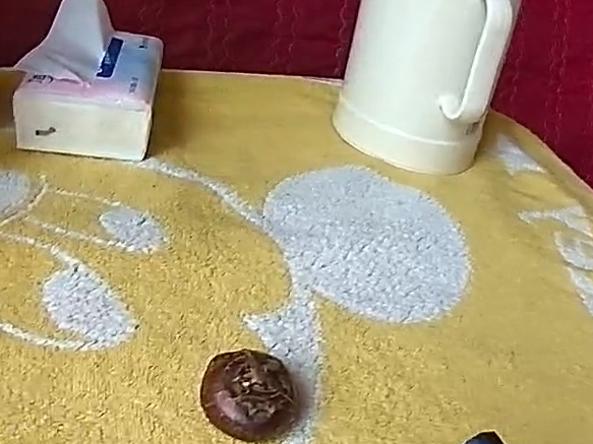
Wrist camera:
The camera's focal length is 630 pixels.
**Question:** To bring the dark wrinkled round fruit near (248,393) into the middle of the view after focusing on the tissue pack, should I tell the operator to pan left or right?
**Answer:** Right

**Question:** If a divider were set up midway between the tissue pack and the dark wrinkled round fruit near (248,393), which compartment would the tissue pack end up in, from the camera's view: right or left?
**Answer:** Left

**Question:** Which would leave more of the scene visible when the robot holds it up to its camera, the dark wrinkled round fruit near (248,393) or the tissue pack?
**Answer:** The dark wrinkled round fruit

**Question:** Would it be wrong to call the dark wrinkled round fruit near (248,393) the smaller one compared with the tissue pack?
**Answer:** No

**Question:** Is the sign of range_to(the tissue pack) minus range_to(the dark wrinkled round fruit near (248,393)) negative or positive?
**Answer:** Positive

**Question:** Does the tissue pack fail to be farther from the camera than the dark wrinkled round fruit near (248,393)?
**Answer:** No

